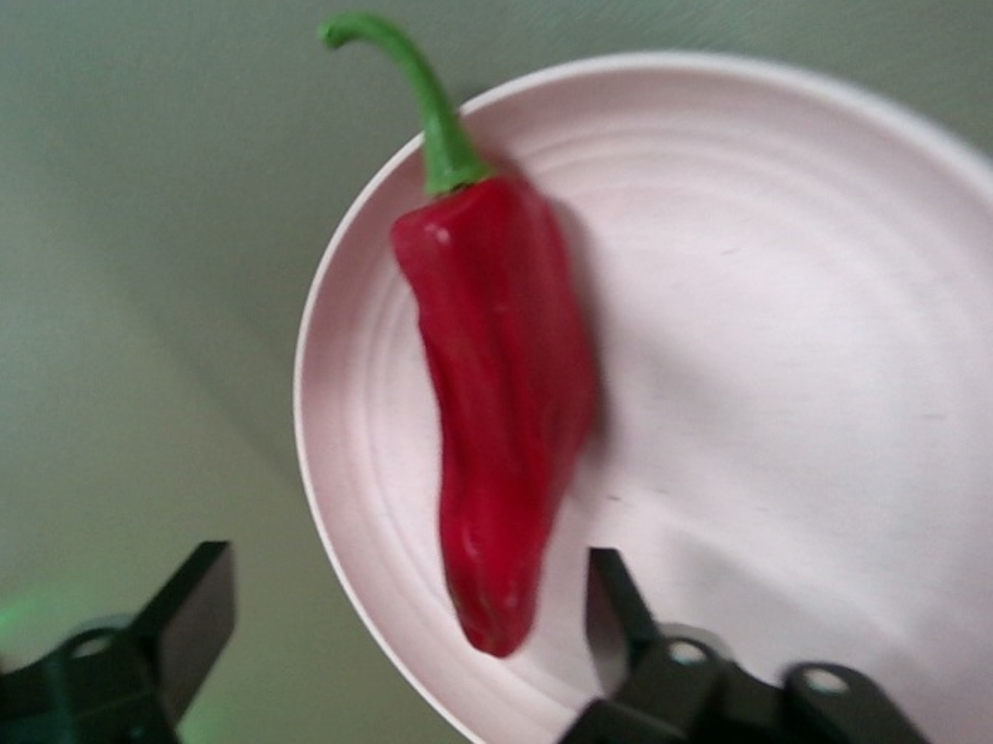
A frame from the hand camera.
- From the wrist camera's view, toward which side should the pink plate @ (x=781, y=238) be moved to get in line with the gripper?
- Left
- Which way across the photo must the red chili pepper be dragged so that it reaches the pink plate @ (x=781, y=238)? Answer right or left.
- Right
